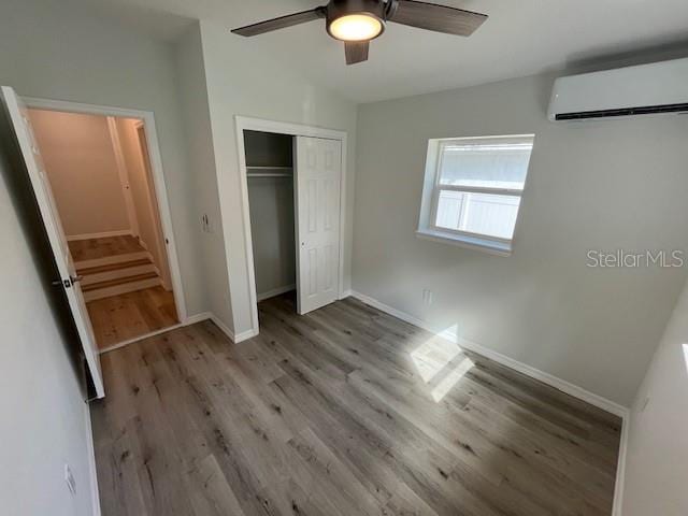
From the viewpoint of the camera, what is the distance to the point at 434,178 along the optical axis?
9.21ft

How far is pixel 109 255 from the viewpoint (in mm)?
4059

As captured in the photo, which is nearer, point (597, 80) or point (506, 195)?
point (597, 80)

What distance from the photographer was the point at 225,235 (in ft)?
8.09

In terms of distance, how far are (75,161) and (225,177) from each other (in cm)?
430

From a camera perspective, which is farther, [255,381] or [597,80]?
[255,381]

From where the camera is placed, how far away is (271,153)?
3.30 m

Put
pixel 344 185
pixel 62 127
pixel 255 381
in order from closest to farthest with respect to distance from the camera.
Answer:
pixel 255 381 → pixel 344 185 → pixel 62 127

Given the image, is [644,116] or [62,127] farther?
[62,127]

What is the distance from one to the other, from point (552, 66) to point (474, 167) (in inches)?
33.4

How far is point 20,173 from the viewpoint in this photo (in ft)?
6.55

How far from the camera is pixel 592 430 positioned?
192 centimetres

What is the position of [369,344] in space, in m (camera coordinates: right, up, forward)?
(0.25, -0.86, 2.81)

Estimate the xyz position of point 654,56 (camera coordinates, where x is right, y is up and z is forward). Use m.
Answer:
(1.75, 1.14, 1.59)

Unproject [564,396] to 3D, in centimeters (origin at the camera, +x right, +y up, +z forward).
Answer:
(173, -108, 220)

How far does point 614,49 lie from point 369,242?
95.2 inches

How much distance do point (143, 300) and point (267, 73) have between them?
300 centimetres

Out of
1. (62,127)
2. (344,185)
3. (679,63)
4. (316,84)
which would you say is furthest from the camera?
(62,127)

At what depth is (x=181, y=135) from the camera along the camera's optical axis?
2.59 metres

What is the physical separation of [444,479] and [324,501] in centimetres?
69

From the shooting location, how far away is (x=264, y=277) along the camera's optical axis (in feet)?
12.0

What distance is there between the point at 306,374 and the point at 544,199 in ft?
7.58

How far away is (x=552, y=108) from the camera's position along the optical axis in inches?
70.9
